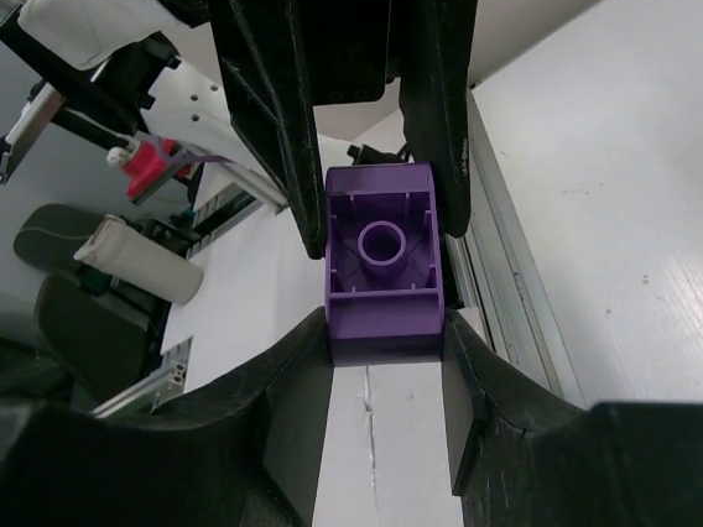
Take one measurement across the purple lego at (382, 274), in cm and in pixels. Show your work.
True size ≈ 5.7 cm
Opposite edges: (377, 166), (387, 360)
Apparent size = sqrt((387 - 377)^2 + (360 - 166)^2) = 194 px
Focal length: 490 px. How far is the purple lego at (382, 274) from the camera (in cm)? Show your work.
Distance from the camera = focal length * true size / apparent size = 490 * 5.7 / 194 = 14.4 cm
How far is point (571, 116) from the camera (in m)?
0.548
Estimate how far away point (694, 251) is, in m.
0.392
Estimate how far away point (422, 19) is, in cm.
14.9
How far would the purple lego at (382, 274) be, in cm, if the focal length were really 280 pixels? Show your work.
Distance from the camera = focal length * true size / apparent size = 280 * 5.7 / 194 = 8.2 cm
